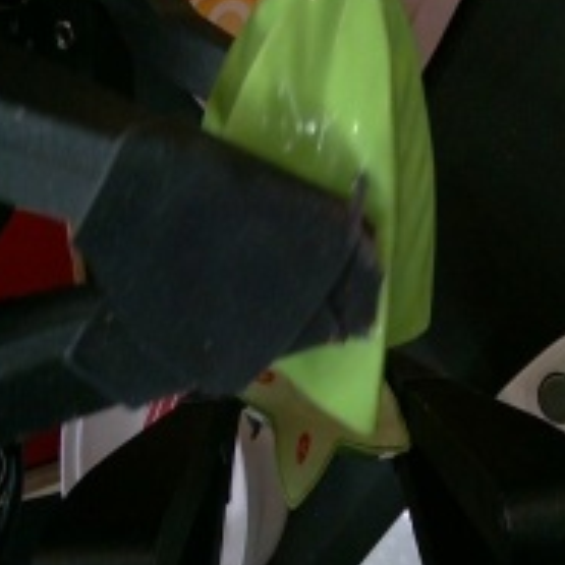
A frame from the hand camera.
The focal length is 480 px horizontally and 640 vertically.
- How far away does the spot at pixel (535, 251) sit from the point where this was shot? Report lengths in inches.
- Its depth is about 7.8 inches.
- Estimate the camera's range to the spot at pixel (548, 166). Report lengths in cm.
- 19.6 centimeters, roughly.
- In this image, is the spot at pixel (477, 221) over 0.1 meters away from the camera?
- yes
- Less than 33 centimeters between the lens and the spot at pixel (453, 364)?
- yes
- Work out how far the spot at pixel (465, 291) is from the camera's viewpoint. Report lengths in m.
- Estimated at 0.211 meters.
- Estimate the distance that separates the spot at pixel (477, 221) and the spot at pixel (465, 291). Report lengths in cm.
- approx 2.4 centimeters
